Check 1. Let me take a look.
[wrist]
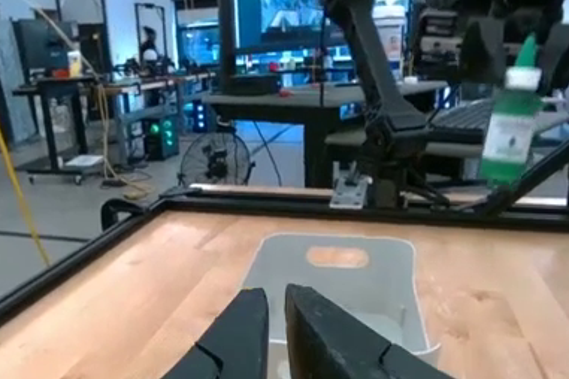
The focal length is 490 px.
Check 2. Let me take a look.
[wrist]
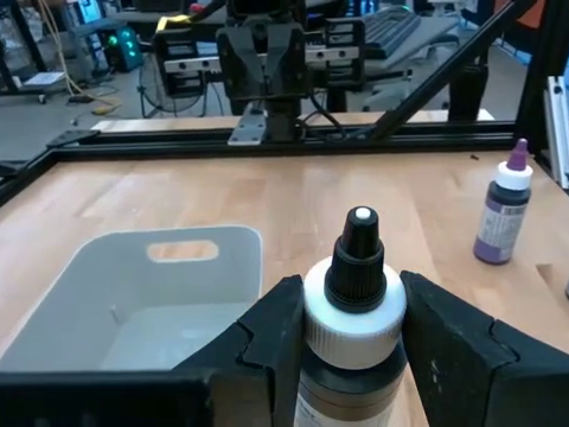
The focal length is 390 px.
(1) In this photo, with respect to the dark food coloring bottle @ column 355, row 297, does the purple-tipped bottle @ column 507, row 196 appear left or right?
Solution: right
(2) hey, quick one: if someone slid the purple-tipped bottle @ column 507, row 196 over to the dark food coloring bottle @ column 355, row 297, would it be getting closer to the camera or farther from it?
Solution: closer
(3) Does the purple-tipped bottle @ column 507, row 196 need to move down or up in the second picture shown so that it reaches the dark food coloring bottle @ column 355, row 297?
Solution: down
